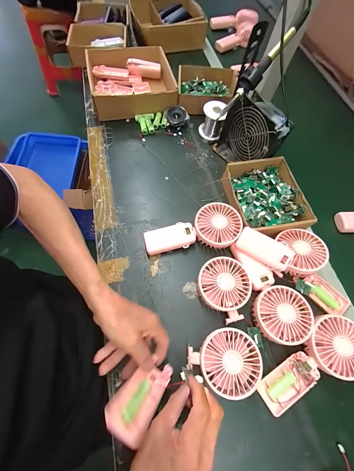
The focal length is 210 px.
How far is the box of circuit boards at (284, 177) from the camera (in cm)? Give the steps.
Endpoints: (234, 162), (274, 237)
Physical size ≈ 18.0 cm
Size in the image = √((274 - 234)² + (237 - 162)²) = 85 px
Depth = focal length · physical size / size in the image = 210 · 18.0 / 85 = 44.5 cm
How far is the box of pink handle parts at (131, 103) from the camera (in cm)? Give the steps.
Endpoints: (89, 83), (177, 83)
Physical size ≈ 24.5 cm
Size in the image = 177 - 89 = 88 px
Depth = focal length · physical size / size in the image = 210 · 24.5 / 88 = 58.5 cm
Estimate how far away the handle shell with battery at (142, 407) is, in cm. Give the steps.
Endpoints: (168, 364), (129, 448)
Physical size ≈ 12.2 cm
Size in the image = √((168 - 129)² + (448 - 364)²) = 93 px
Depth = focal length · physical size / size in the image = 210 · 12.2 / 93 = 27.5 cm
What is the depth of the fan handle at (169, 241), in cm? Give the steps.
Endpoints: (144, 244), (195, 232)
Physical size ≈ 10.1 cm
Size in the image = √((195 - 144)² + (244 - 232)²) = 52 px
Depth = focal length · physical size / size in the image = 210 · 10.1 / 52 = 40.8 cm
